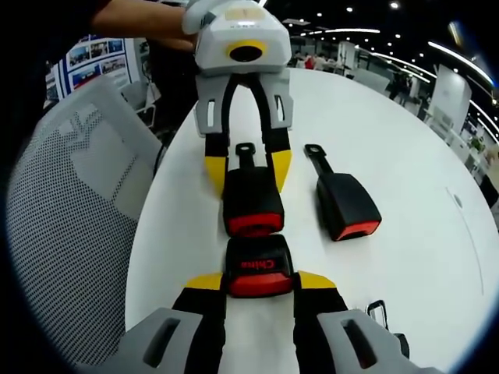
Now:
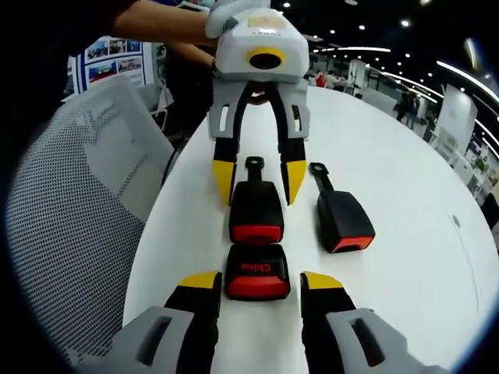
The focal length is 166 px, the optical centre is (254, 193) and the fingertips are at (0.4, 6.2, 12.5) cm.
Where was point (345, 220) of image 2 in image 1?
[348, 205]
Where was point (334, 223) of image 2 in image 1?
[337, 208]
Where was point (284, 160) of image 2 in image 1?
[269, 150]
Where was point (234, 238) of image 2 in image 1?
[230, 231]
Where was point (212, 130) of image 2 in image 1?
[200, 126]
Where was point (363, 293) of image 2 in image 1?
[370, 281]
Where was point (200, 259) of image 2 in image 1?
[199, 255]
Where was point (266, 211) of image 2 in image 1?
[262, 198]
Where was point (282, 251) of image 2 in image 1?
[284, 241]
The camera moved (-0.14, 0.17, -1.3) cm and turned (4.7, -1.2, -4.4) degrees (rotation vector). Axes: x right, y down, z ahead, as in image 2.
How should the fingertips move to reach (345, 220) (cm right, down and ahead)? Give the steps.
In image 1: (348, 205)
Lens distortion: too large to triangulate
Estimated depth ~ 14.6 cm
Right of the camera ~ 9.0 cm
Down from the camera ~ 2.6 cm
Offset = (right, down, depth) - fingertips = (9.0, 2.6, 14.6) - (0.4, 6.2, 12.5) = (8.6, -3.6, 2.1) cm
Is that point where the fingertips would close? no
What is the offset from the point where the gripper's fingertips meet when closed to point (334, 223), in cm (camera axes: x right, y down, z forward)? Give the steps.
In image 1: (337, 208)
Lens distortion: small
Corrected for the turn = (337, 208) rotated by (-4.7, 1.2, 4.4) degrees = (341, 229)
Shift in x = 341 - 334 = 7 px, too small to triangulate
Estimated depth ~ 14.6 cm
Right of the camera ~ 7.8 cm
Down from the camera ~ 2.9 cm
Offset = (right, down, depth) - fingertips = (7.8, 2.9, 14.6) - (0.4, 6.2, 12.5) = (7.4, -3.3, 2.1) cm
Is that point where the fingertips would close? no
